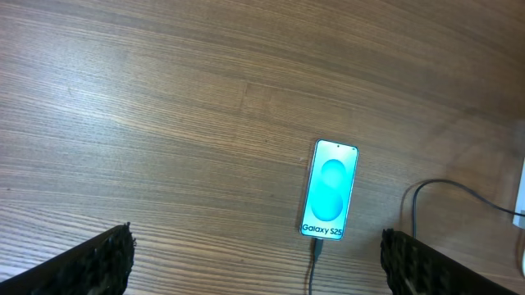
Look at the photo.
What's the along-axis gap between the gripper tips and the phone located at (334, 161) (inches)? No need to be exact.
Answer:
11
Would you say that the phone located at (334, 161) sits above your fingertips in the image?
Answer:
yes
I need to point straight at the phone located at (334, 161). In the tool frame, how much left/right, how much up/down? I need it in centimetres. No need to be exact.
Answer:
right by 11; down by 12
